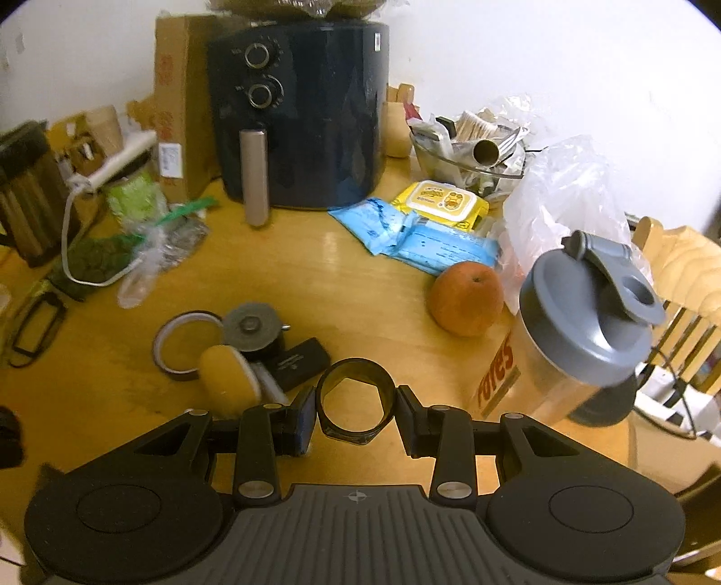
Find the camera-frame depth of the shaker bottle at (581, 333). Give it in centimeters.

14.0 cm.

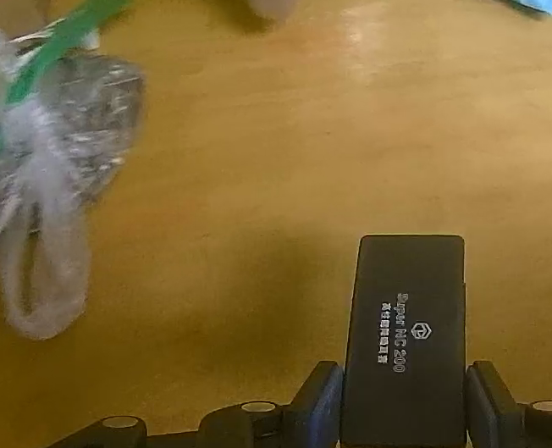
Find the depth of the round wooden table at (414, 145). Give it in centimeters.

31.3 cm.

